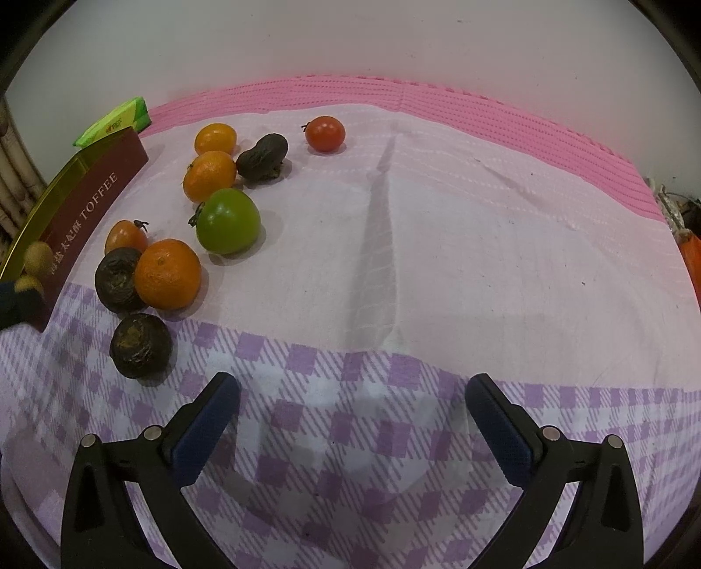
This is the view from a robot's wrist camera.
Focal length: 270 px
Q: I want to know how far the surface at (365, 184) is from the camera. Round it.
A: 17 cm
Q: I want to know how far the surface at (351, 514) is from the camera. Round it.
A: 8 cm
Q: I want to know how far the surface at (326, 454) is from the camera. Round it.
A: 10 cm
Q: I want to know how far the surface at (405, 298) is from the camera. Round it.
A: 12 cm
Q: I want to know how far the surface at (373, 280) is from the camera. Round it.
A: 13 cm
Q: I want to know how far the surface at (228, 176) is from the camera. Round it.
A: 15 cm
